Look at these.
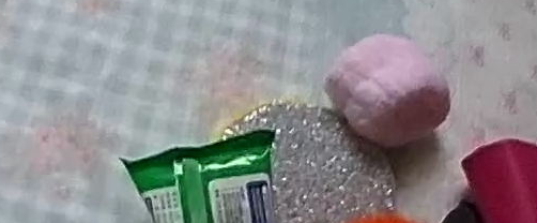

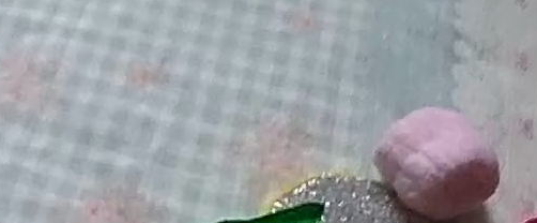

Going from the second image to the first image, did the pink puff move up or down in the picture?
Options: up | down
up
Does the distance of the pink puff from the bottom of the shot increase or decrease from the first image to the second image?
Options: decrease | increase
decrease
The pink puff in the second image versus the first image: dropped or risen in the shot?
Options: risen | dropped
dropped
